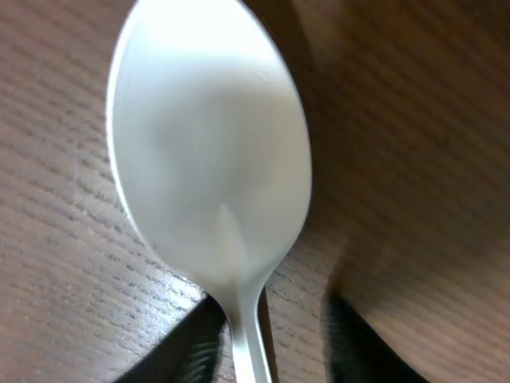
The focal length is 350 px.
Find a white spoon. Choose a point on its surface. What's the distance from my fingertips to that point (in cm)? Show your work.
Where the fingertips would meet: pixel (265, 314), depth: about 9.5 cm
White spoon: pixel (208, 142), depth: about 7.3 cm
Forward = object depth - fingertip depth = 7.3 - 9.5 = -2.2 cm
Right of the fingertips: about -1.2 cm
Down from the fingertips: about -4.4 cm
Straight-line distance = sqrt(forward^2 + right^2 + down^2) = sqrt((-2.2)^2 + (-1.2)^2 + (-4.4)^2) = 5.1 cm
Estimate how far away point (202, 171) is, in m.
0.075
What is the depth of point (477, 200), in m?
0.082
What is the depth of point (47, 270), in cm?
9.0
